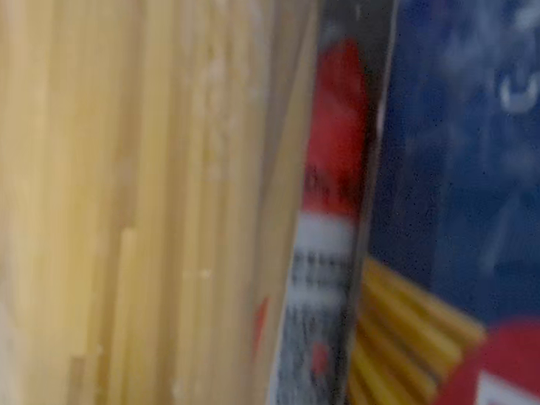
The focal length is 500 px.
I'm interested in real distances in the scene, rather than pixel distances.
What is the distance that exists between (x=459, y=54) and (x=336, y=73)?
27 millimetres

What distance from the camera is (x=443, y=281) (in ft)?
0.370

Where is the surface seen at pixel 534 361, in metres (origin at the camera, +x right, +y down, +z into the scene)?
(0.046, 0.028, 0.105)

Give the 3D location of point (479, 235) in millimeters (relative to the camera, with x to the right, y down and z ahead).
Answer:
(38, 7, 112)

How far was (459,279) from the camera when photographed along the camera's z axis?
0.112 meters

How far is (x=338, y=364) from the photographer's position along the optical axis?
12.2 cm

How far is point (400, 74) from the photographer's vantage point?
0.127m

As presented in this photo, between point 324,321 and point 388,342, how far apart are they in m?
0.014

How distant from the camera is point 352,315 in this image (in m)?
0.124

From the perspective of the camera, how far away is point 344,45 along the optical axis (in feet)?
0.496

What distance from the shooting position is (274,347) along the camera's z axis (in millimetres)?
111

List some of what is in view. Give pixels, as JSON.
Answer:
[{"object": "red-ended spaghetti bag", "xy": [128, 240]}]

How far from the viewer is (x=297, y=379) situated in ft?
0.375
